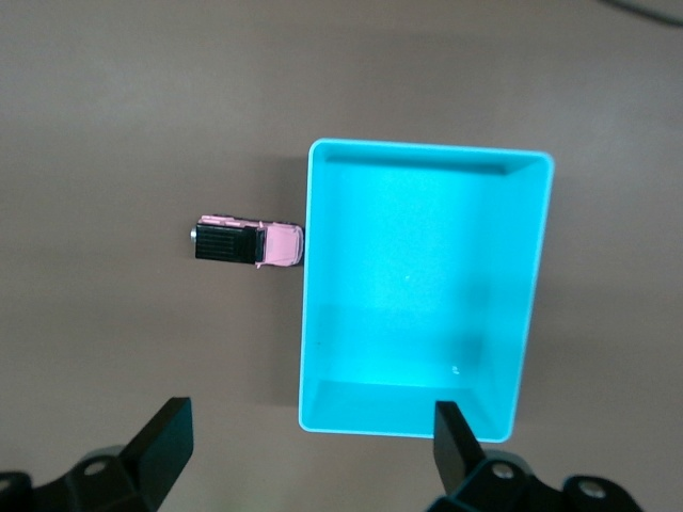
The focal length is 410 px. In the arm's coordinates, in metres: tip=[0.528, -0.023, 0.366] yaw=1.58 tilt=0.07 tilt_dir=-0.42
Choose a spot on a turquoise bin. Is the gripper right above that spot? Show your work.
Turquoise bin: pixel (425, 234)
Where the gripper would land: (340, 253)
Gap right in the image ≈ 0.107 m
Gap up in the image ≈ 0.024 m
Image right, in the arm's axes = (cos(yaw), sin(yaw)) = (cos(1.58), sin(1.58)) = (-0.009, 1.000)
Image up, in the arm's axes = (-sin(yaw), cos(yaw)) = (-1.000, -0.009)
Move = gap right × image right + gap up × image up = 0.107 × (-0.009, 1.000) + 0.024 × (-1.000, -0.009) = (-0.025, 0.107) m
New position = tip + move = (0.528, -0.023) + (-0.025, 0.107) = (0.503, 0.084) m
Distance to move = √((-0.025)² + 0.107²) = 0.110 m
Lined up (within 0.02 m)? 0.110 ≥ 0.02, so no
